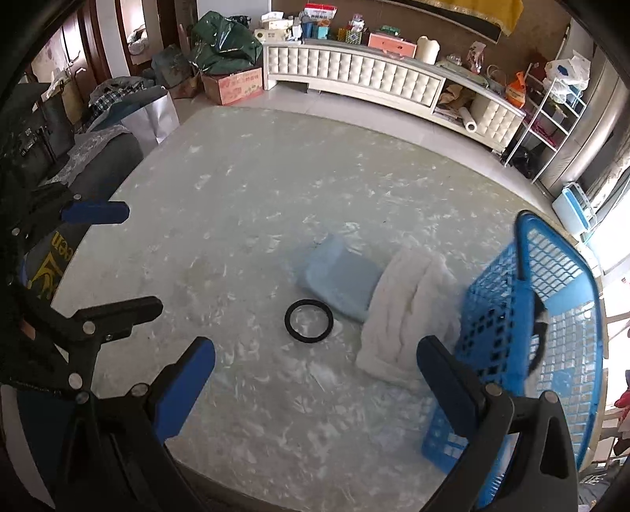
Along the camera's viewing axis, point (228, 232) is 10.6in out.
Along the camera's viewing axis, point (386, 345) is 8.4in out.
Along the camera's viewing axis, point (243, 209) is 11.2in out.
Along the camera's viewing axis, point (253, 469) is 6.2in out.
Along the camera's viewing axis, point (406, 324) is 8.6in out.
Along the camera's viewing axis, point (399, 91) is 43.5in out.
Measured in 3D, the distance from point (399, 91) to point (228, 232) is 57.5in.
